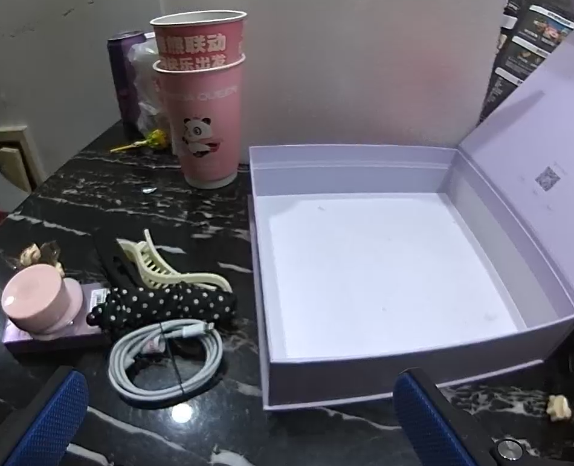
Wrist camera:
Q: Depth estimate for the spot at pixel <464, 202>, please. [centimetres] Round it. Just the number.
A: 35
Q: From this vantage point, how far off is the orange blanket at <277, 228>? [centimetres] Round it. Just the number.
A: not in this picture
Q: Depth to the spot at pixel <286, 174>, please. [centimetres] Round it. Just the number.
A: 36
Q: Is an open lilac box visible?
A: yes
